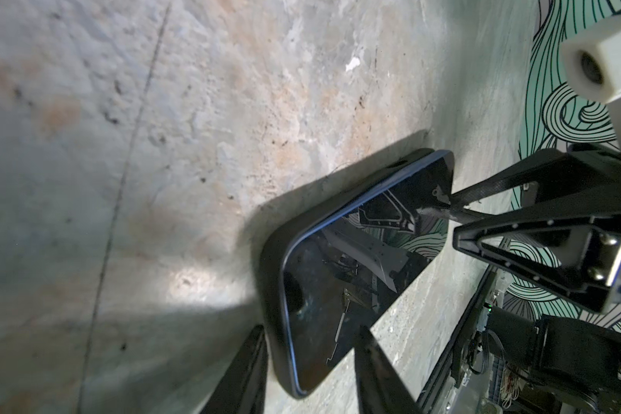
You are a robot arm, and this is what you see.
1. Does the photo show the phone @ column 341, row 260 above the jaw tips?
yes
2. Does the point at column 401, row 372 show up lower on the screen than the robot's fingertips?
yes
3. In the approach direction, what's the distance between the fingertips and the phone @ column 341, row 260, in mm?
22 millimeters
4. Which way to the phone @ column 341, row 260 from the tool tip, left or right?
right
